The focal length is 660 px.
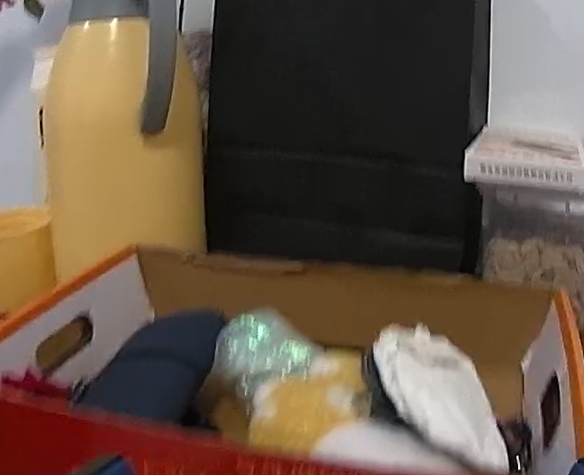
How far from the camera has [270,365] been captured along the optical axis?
37.3 centimetres

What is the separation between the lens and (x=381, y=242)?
58.9 cm

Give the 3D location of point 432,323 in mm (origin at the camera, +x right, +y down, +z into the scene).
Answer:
(99, 60, 460)

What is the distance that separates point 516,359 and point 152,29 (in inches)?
13.98

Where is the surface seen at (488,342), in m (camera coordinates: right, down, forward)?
(0.139, 0.074, 0.451)

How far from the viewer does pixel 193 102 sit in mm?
552

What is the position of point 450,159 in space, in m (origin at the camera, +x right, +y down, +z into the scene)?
(0.131, -0.067, 0.540)

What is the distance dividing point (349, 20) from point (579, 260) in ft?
0.927

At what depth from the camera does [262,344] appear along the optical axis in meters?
0.384

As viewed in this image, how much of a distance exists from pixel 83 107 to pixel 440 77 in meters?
0.289

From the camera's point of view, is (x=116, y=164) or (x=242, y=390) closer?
(x=242, y=390)

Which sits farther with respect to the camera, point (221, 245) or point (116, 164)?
point (221, 245)

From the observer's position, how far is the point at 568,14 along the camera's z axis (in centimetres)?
57.6

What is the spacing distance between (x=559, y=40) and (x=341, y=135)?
235mm

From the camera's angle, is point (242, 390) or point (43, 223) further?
point (43, 223)

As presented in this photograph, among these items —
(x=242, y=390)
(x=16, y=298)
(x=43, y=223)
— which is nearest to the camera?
(x=242, y=390)

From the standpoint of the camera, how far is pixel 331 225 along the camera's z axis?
60.7cm

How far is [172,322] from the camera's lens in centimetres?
42.5

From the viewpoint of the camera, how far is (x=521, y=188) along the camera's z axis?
19.47 inches

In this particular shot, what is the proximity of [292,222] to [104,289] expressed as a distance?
209mm

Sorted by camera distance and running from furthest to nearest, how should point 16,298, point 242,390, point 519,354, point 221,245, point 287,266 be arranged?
point 221,245 > point 16,298 > point 287,266 > point 519,354 > point 242,390

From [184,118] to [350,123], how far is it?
0.477 feet

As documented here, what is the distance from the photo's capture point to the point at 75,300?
0.438 meters
